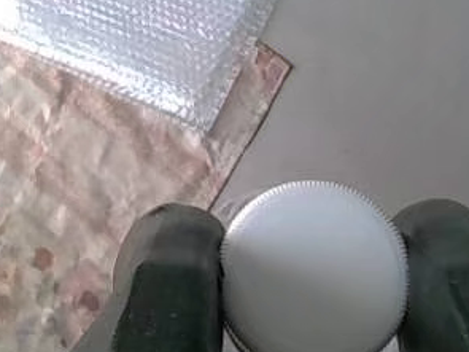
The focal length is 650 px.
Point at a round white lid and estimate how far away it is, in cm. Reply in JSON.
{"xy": [312, 255], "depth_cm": 8.5}
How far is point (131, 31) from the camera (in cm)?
69.6
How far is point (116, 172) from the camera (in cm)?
71.0
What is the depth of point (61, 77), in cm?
71.9
